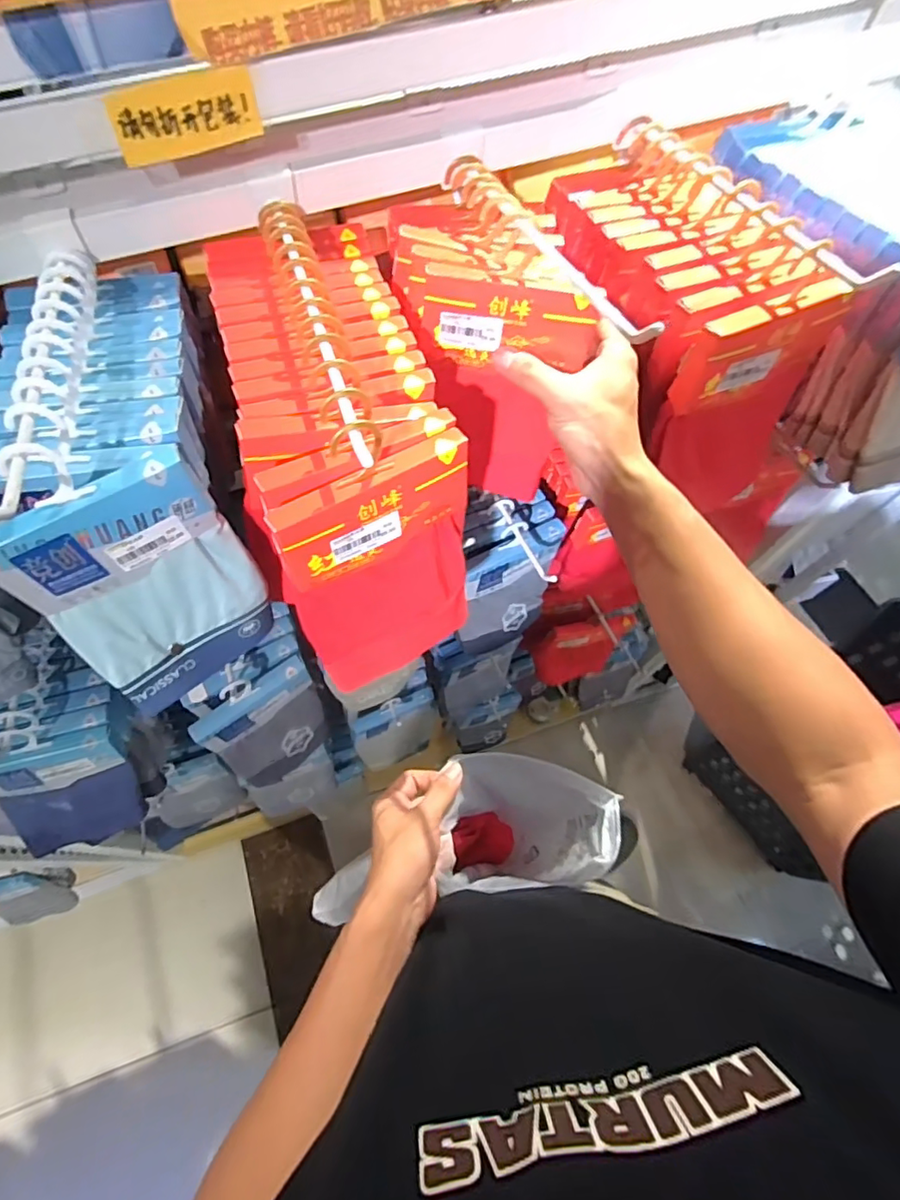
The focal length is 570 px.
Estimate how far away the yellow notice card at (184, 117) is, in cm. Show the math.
Edge pixels: (113, 133), (256, 97)
True size: about 9.5 cm
Apparent size = sqrt((256 - 113)^2 + (133 - 97)^2) = 147 px
Distance from the camera = focal length * true size / apparent size = 570 * 9.5 / 147 = 36.8 cm
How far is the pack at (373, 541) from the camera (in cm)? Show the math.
Edge pixels: (345, 455), (402, 669)
True size: about 14.6 cm
Apparent size = sqrt((402 - 345)^2 + (669 - 455)^2) = 221 px
Distance from the camera = focal length * true size / apparent size = 570 * 14.6 / 221 = 37.7 cm
